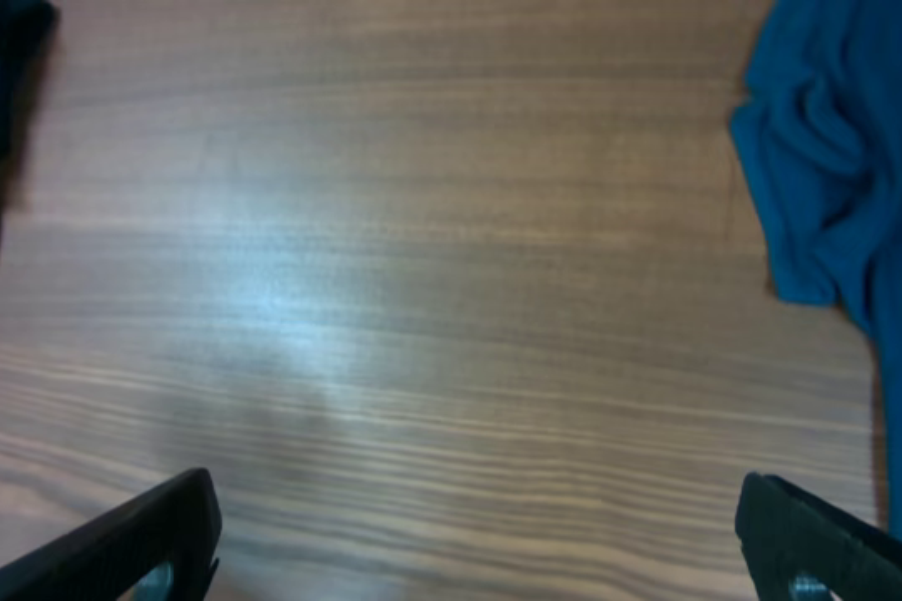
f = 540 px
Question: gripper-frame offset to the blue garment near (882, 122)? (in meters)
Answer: 0.272 meters to the right, 0.028 meters up, 0.321 meters forward

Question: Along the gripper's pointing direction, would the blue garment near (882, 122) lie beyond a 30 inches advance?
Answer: no

